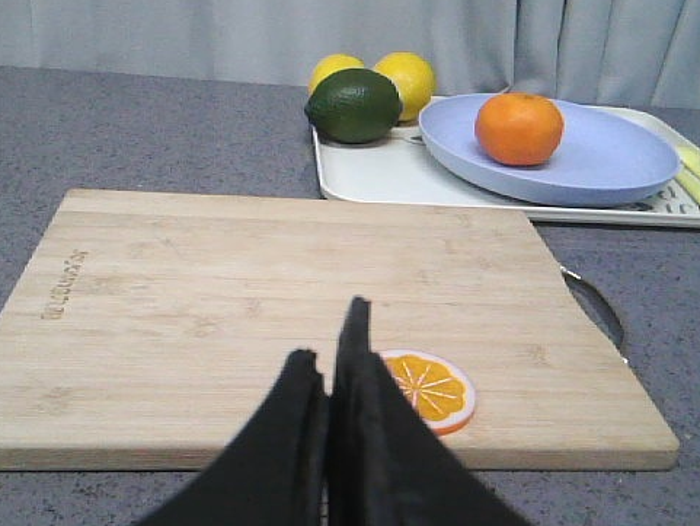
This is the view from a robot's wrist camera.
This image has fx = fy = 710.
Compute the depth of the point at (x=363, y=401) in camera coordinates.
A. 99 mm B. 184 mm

A.

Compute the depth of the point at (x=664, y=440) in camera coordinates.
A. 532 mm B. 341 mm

B.

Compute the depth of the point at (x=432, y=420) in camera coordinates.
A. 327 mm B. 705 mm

A.

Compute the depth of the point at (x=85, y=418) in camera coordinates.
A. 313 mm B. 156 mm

A.

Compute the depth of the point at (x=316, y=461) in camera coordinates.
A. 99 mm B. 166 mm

A.

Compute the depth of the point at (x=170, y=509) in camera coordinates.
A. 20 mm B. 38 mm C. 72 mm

C.

